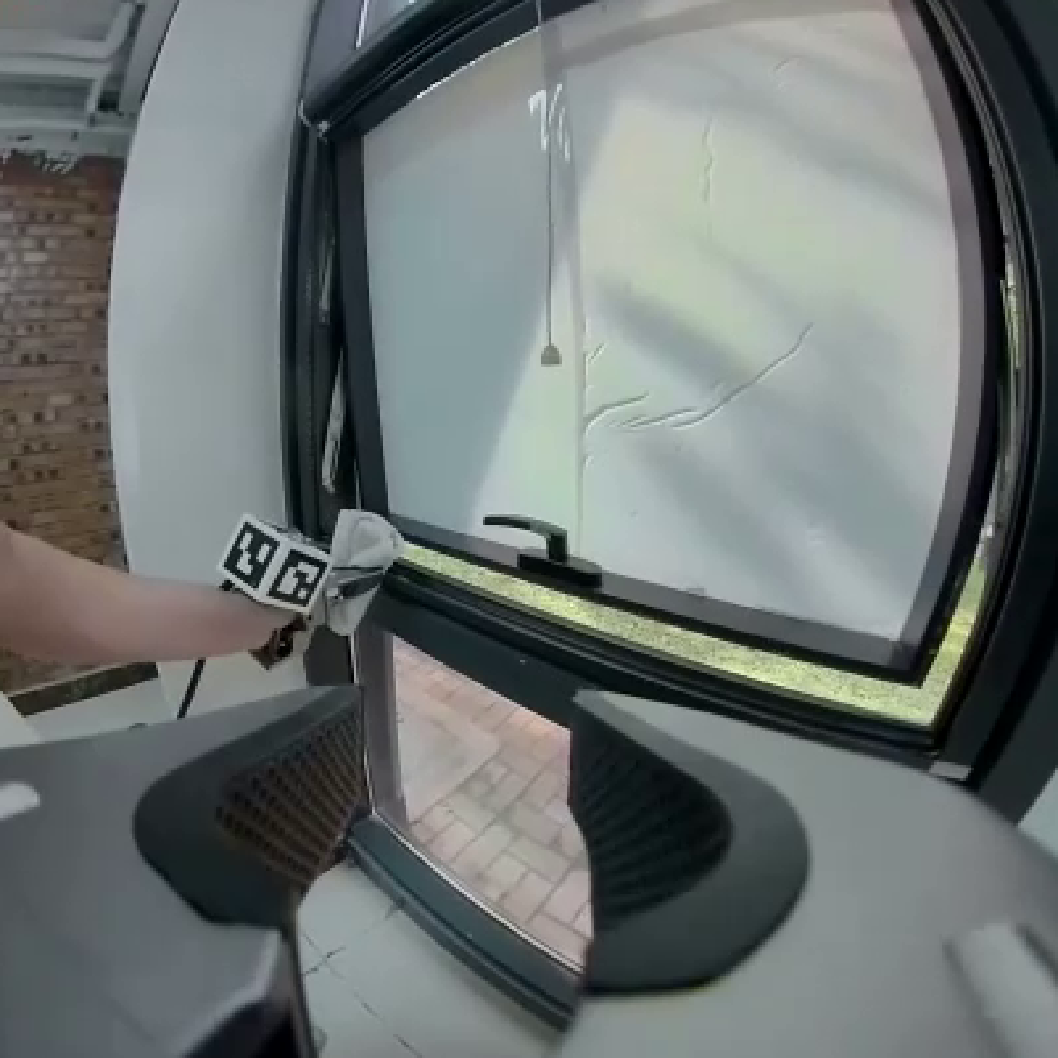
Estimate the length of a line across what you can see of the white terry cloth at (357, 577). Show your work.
True span ~ 16.0 cm
Edge pixels: (341, 635), (375, 515)
Span in the image = sqrt((375 - 341)**2 + (635 - 515)**2) = 125 px
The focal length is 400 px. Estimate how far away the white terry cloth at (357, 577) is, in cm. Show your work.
Distance = focal length * true span / span in the image = 400 * 16.0 / 125 = 51.2 cm
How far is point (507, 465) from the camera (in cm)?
51.3
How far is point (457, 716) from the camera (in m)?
1.497
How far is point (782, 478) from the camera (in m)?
0.315
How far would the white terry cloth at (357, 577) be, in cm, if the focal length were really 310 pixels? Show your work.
Distance = focal length * true span / span in the image = 310 * 16.0 / 125 = 39.7 cm
